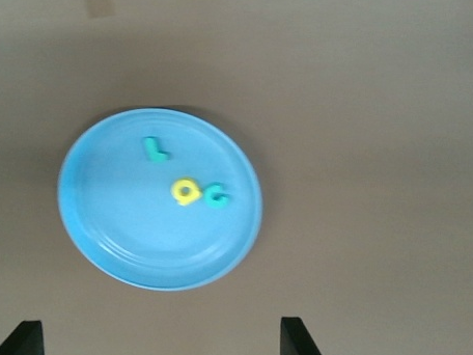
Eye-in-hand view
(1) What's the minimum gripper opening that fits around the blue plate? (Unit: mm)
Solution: 197 millimeters
